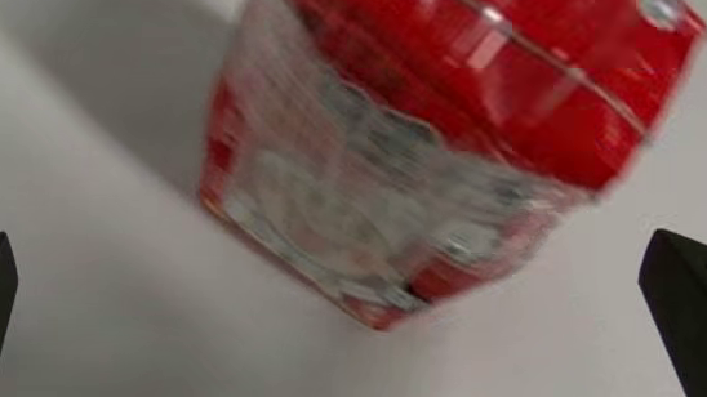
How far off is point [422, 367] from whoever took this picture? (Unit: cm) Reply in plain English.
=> 16.7cm.
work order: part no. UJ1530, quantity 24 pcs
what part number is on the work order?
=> the part number is UJ1530.
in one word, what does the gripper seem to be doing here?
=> grasping
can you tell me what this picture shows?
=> a shiny red object with a whitish, see-through-looking patch sits in front of a plain pale surface, with dark gripper tips at the left and right edges.
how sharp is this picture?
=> pretty blurry, with motion blur
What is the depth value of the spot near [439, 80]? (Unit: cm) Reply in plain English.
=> Close to 9.1cm.
